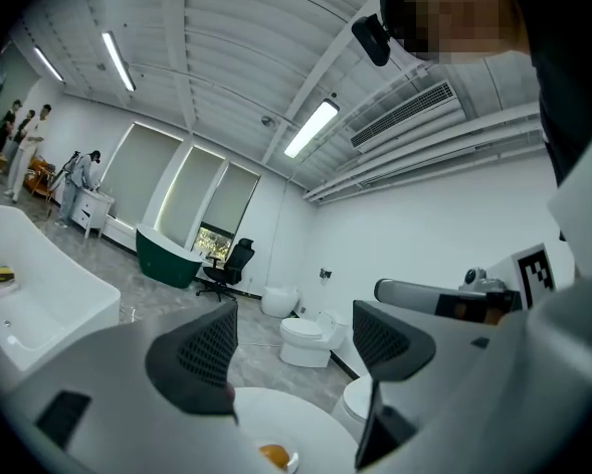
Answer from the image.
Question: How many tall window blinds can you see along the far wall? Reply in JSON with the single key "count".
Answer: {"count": 3}

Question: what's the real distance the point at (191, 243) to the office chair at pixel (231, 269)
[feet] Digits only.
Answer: 3.7

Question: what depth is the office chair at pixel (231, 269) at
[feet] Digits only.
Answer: 7.3

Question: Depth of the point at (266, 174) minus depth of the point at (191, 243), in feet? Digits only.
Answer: 1.8

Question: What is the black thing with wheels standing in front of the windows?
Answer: It's an office chair.

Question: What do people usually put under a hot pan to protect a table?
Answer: A trivet

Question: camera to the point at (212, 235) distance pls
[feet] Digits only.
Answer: 9.3

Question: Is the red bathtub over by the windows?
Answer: The bathtub by the windows is dark green on the outside, not red.

